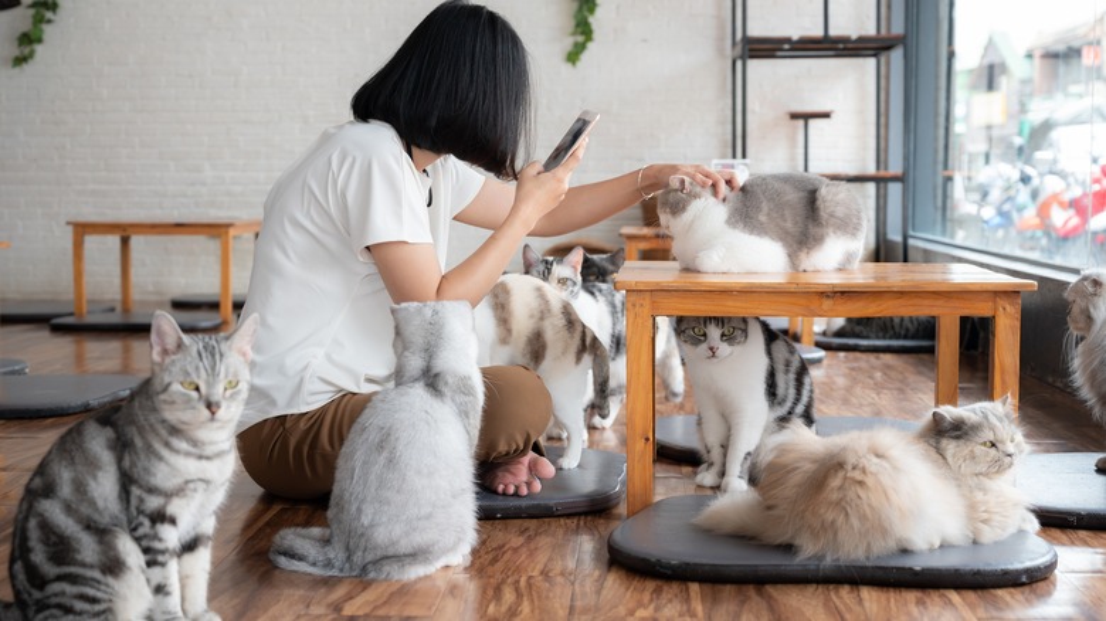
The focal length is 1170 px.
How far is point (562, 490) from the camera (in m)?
2.57
